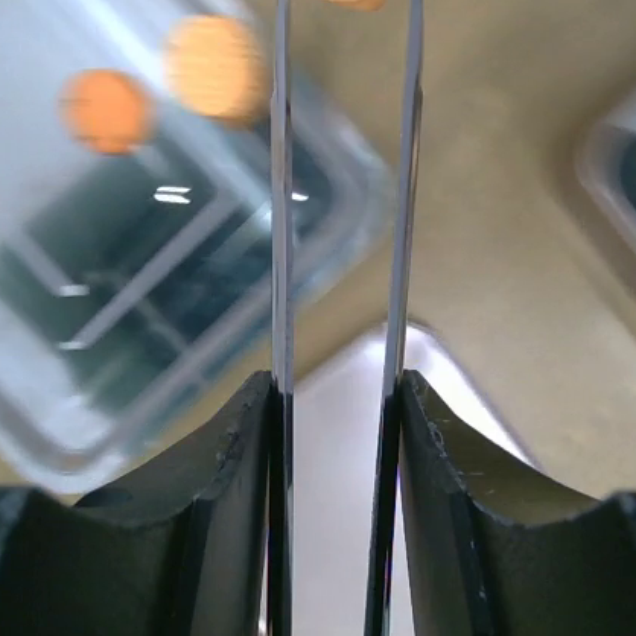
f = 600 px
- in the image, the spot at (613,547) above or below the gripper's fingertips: below
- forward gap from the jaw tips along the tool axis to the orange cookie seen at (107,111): 20.0 centimetres
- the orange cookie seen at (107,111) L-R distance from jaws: left by 12.2 centimetres
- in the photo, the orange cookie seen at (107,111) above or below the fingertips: above
